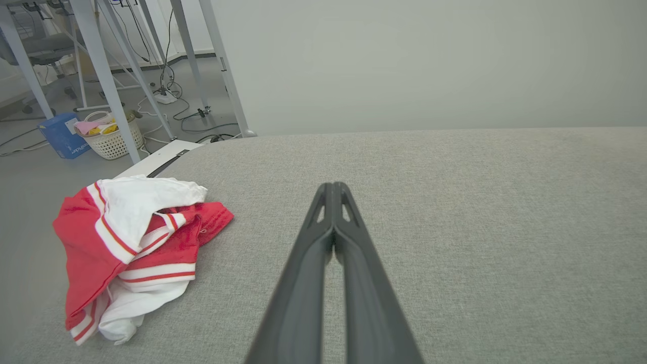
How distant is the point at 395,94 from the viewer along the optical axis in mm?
620

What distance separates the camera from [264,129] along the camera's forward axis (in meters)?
0.748

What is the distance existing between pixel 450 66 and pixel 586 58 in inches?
11.25

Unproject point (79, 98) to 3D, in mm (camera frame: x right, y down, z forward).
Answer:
(-1949, -603, 1885)

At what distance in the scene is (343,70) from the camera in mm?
601

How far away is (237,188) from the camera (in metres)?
0.350

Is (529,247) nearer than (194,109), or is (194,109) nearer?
(529,247)

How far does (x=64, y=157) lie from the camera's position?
1241 mm

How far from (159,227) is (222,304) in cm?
9.3

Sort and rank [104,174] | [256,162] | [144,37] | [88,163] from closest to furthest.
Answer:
[256,162] < [104,174] < [88,163] < [144,37]

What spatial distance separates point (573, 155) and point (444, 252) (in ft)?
0.929

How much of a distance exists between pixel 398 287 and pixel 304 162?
0.223 metres

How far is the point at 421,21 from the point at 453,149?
315 mm

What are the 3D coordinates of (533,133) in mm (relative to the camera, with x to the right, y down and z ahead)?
(362, -69, 414)

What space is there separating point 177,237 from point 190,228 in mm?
14

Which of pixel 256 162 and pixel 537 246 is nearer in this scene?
pixel 537 246

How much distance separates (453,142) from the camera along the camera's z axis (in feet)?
1.313

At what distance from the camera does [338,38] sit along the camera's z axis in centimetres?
55.6

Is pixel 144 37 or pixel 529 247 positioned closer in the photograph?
pixel 529 247

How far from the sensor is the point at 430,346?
0.602ft

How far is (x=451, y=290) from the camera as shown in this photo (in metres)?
0.211

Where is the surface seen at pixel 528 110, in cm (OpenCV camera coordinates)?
(50.9, -15.5, 59.4)

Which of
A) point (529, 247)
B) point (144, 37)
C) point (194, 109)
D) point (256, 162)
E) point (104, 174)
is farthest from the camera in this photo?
point (144, 37)
